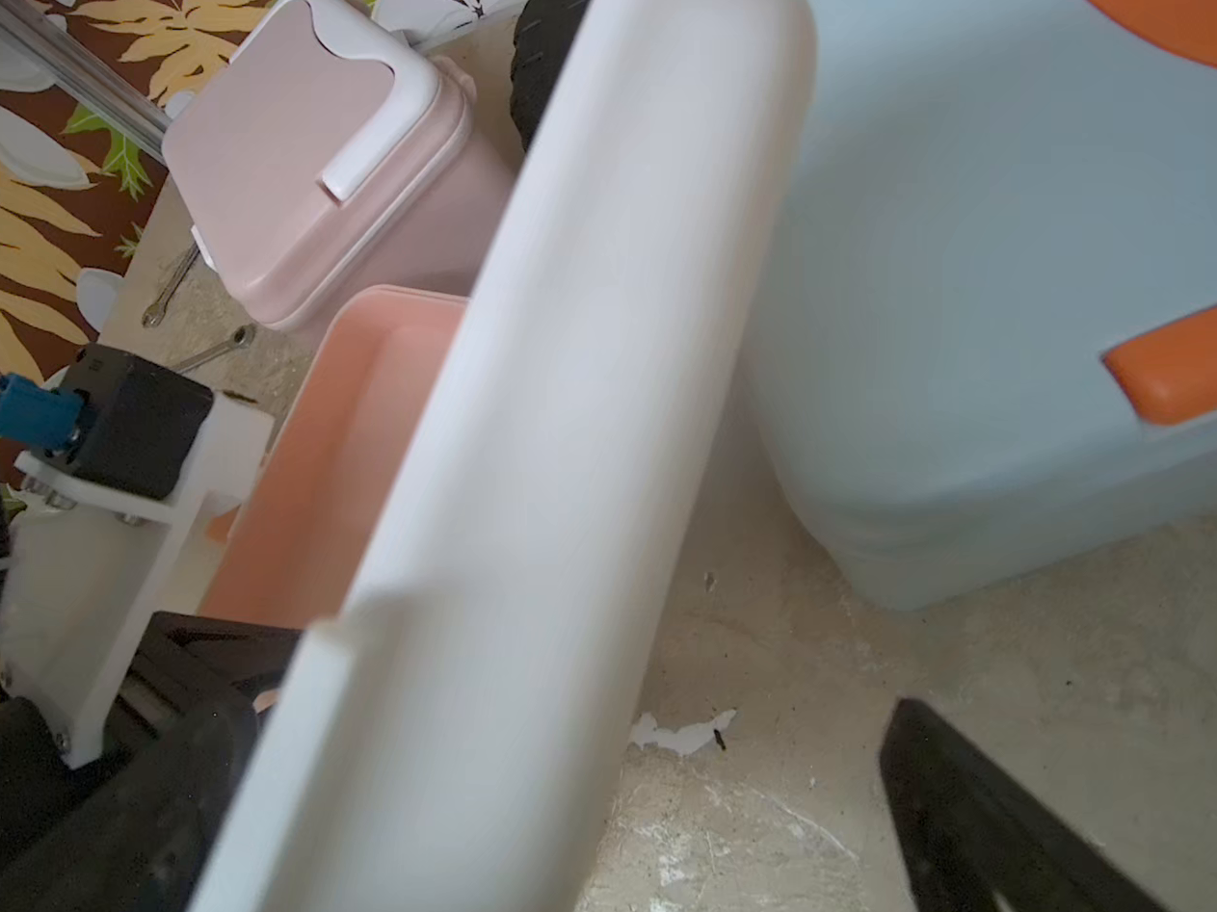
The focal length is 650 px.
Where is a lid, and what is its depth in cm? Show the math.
Location: (323, 92)
Opposite edges: (206, 257), (393, 37)
Size in pixels = √((393 − 206)² + (257 − 37)²) = 289 px
Physical size ≈ 14.9 cm
Distance = focal length × physical size / size in pixels = 650 × 14.9 / 289 = 33.5 cm
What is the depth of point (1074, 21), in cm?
17.7
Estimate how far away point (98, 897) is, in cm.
6.8
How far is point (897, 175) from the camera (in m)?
0.183
